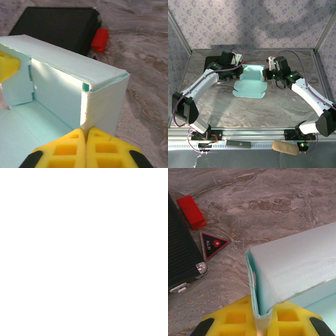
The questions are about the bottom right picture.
**Question:** Estimate how far the triangular badge @ [212, 244] lies from the small block @ [191, 211] in the physical scene. Answer in a sentence.
**Answer:** Going straight from the small block @ [191, 211] to the triangular badge @ [212, 244] covers 7.6 centimeters.

**Question:** Which of the small block @ [191, 211] and pixel [181, 253] is at the front, depth-wise? Answer in a sentence.
**Answer:** Of the small block @ [191, 211] and pixel [181, 253], the one in front from the camera's view is pixel [181, 253].

**Question:** Work out how far pixel [204, 183] is from pixel [196, 258]. Answer in a sentence.
**Answer:** The segment joining pixel [204, 183] and pixel [196, 258] has a length of 21.0 centimeters.

**Question:** Which one's nearer, pixel [255, 272] or the triangular badge @ [212, 244]? Answer in a sentence.
**Answer:** In the comparison between pixel [255, 272] and the triangular badge @ [212, 244], the closer to the camera is pixel [255, 272].

